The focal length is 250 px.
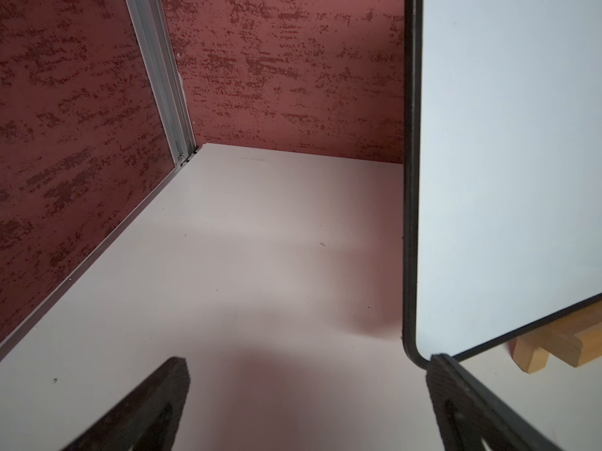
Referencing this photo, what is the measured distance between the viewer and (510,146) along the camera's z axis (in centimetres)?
11.9

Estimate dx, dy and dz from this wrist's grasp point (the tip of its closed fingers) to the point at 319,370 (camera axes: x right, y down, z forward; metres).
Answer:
(0.011, 0.053, 0.096)

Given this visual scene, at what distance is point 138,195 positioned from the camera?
0.396m

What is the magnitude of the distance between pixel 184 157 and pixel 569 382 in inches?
21.57

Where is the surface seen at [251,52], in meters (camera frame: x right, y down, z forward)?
(-0.072, -0.238, 0.373)

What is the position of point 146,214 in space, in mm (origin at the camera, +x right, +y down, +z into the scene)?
(-185, -12, 311)

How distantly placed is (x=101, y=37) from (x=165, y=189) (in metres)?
0.179

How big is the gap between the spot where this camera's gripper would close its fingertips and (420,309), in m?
0.066

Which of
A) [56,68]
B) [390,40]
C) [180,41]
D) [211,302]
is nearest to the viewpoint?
[211,302]

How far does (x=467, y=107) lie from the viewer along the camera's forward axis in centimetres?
10.7

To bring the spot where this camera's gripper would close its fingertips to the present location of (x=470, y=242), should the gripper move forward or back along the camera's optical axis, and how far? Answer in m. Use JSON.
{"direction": "forward", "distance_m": 0.029}

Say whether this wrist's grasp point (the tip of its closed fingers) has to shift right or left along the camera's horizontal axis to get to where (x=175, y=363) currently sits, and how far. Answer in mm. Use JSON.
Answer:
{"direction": "left", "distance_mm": 47}

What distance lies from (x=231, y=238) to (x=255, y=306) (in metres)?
0.090

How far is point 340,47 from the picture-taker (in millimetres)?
350

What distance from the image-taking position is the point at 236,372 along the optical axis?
19.0 cm

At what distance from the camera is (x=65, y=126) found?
0.279m

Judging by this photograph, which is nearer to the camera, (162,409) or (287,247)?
(162,409)

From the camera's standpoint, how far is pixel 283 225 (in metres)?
0.305

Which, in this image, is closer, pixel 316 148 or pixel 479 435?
pixel 479 435

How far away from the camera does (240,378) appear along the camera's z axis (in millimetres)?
186

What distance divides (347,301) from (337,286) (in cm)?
1.6

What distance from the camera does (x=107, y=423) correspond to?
0.218 feet

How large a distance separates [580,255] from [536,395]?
103mm

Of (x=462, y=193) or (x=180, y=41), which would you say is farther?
(x=180, y=41)

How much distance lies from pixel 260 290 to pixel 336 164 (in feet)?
0.811

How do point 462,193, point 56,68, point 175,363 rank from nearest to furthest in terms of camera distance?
1. point 175,363
2. point 462,193
3. point 56,68

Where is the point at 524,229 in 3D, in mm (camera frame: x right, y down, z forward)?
(123, 2, 136)
